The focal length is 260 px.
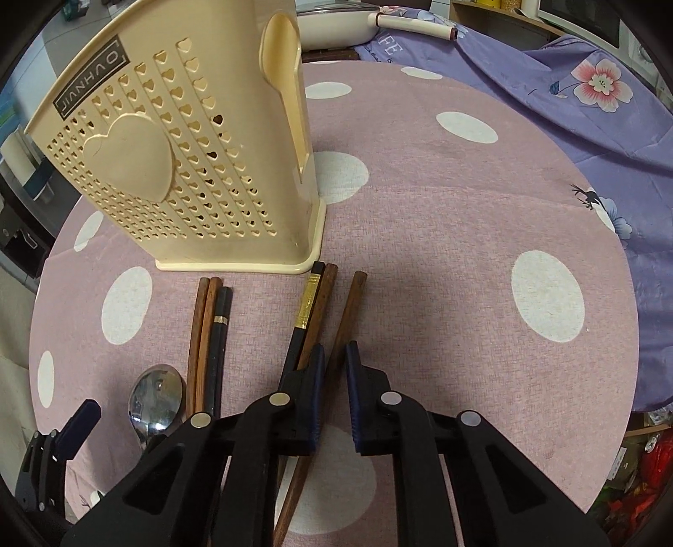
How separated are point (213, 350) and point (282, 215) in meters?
0.084

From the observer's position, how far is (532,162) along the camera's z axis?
18.9 cm

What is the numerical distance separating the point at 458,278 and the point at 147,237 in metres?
0.196

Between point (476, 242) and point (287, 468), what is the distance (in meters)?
0.174

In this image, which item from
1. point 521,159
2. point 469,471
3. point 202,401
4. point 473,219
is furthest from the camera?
point 521,159

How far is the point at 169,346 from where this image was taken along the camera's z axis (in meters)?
0.139

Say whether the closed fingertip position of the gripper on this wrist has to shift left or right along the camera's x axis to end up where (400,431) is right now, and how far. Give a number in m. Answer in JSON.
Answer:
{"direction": "right", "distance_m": 0.017}

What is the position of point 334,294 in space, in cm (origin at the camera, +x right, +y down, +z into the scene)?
(-0.1, 0.6, 14.4)

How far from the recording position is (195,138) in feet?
0.223

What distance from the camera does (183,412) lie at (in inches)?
4.69

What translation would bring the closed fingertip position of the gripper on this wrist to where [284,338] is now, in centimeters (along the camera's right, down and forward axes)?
(-2.9, -0.7, 0.7)

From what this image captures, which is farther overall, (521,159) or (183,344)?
(521,159)

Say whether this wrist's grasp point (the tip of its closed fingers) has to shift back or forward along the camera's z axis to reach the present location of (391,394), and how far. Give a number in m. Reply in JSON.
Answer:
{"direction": "back", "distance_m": 0.052}

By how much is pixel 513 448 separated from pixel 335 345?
9.7 cm

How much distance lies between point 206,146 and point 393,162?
6.28 inches

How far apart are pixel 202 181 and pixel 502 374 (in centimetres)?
17.2

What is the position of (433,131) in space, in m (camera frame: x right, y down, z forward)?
(0.097, -0.153, 0.214)

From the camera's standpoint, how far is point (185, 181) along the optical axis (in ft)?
0.288

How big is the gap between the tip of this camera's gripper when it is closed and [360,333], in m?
0.016

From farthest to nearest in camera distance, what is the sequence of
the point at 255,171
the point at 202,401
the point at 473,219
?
the point at 473,219, the point at 202,401, the point at 255,171

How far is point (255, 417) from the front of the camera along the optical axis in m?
0.067

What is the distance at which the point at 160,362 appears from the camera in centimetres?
13.4

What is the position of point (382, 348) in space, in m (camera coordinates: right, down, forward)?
(0.024, 0.033, 0.128)

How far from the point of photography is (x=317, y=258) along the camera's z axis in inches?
6.03

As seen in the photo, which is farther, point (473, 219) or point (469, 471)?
point (473, 219)

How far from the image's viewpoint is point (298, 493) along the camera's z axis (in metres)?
0.095
